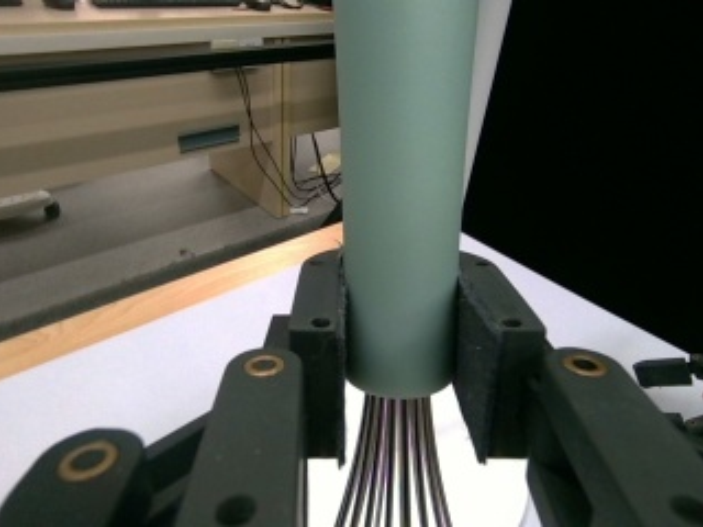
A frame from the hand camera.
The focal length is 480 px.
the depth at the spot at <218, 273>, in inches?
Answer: Approximately 23.0in
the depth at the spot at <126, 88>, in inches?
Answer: Approximately 53.2in
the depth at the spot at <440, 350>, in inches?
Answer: Approximately 3.7in
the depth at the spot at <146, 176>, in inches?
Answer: Approximately 84.8in
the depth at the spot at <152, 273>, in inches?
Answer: Approximately 62.3in
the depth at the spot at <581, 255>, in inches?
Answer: Approximately 42.2in
